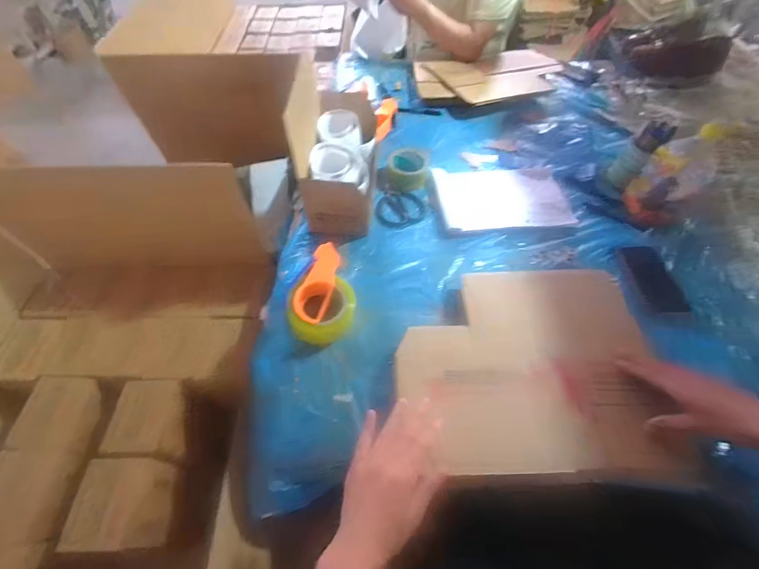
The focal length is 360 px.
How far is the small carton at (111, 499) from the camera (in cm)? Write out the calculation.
Edge pixels: (56, 551), (180, 472)
True size: about 24.3 cm
Apparent size = sqrt((180 - 56)^2 + (551 - 472)^2) = 147 px
Depth = focal length * true size / apparent size = 360 * 24.3 / 147 = 59.5 cm
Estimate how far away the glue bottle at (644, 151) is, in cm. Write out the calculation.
Edge pixels: (669, 122), (609, 186)
True size: about 19.1 cm
Apparent size = sqrt((669 - 609)^2 + (186 - 122)^2) = 88 px
Depth = focal length * true size / apparent size = 360 * 19.1 / 88 = 78.1 cm
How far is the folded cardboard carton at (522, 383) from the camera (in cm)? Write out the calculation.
Edge pixels: (397, 397), (666, 397)
True size: about 40.4 cm
Apparent size = 666 - 397 = 269 px
Depth = focal length * true size / apparent size = 360 * 40.4 / 269 = 54.1 cm
